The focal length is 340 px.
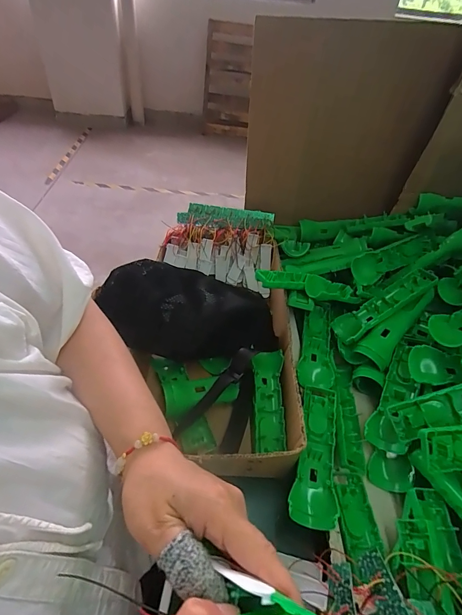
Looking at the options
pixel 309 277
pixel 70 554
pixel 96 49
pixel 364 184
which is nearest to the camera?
pixel 70 554

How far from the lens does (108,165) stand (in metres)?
1.711

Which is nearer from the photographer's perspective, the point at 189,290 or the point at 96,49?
the point at 189,290

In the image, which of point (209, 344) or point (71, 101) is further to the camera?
point (71, 101)

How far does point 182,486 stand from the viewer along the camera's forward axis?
220 mm

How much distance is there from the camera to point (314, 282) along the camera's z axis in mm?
545

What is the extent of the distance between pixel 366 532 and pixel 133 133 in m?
2.013

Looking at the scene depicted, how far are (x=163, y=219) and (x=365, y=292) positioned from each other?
4.786 feet

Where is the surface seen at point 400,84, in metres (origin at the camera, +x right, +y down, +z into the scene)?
(0.264, -0.349, 0.519)

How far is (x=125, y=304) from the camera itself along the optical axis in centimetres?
44.0

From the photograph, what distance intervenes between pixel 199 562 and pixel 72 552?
94mm

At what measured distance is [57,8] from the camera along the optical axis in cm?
110.3

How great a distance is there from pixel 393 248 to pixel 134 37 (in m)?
1.334

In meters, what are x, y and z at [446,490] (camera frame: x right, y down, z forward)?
(0.227, 0.191, 0.381)

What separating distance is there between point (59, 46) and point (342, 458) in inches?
65.78

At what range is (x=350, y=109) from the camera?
59.4 cm

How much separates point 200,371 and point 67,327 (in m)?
0.264

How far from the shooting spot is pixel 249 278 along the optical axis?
0.638 metres

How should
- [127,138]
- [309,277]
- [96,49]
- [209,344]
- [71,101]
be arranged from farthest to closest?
1. [127,138]
2. [71,101]
3. [96,49]
4. [309,277]
5. [209,344]

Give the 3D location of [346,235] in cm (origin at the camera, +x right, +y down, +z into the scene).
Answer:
(21.4, -13.5, 63.4)

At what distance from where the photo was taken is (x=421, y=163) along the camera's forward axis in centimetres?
56.5

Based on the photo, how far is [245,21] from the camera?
4.515ft

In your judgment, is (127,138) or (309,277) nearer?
(309,277)
